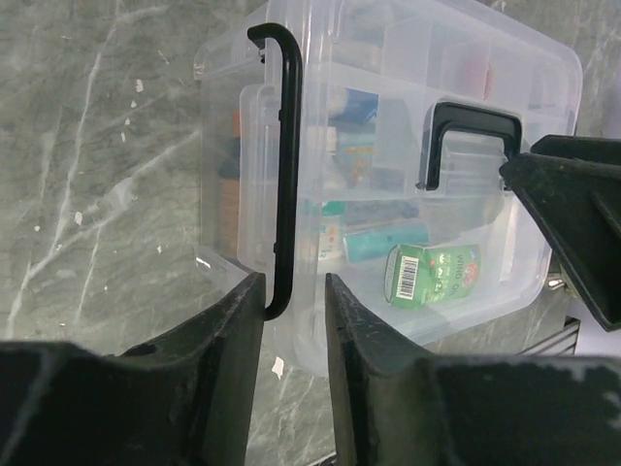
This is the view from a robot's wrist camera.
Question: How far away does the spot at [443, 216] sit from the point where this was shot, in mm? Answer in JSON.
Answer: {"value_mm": 192}

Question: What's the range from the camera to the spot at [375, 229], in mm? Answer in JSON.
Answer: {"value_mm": 168}

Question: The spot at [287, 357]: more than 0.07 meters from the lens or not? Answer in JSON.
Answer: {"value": true}

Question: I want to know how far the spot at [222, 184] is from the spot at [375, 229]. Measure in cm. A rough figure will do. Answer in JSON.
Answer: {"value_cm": 13}

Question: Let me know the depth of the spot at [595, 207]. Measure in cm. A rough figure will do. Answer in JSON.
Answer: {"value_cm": 15}

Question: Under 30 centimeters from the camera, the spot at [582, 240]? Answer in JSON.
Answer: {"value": true}

